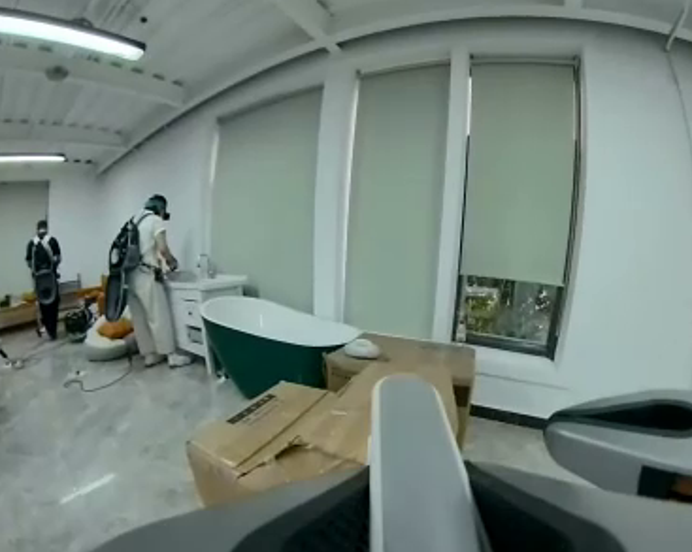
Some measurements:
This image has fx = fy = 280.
please estimate depth for pixel (330,270)
Give it in meters. Digits only. Answer: 2.23
What's the camera depth reading for pixel (155,358) (meters)? Digits only. Answer: 2.57
Which is nearest the camera out of pixel (336,85) and pixel (447,372)? Answer: pixel (447,372)
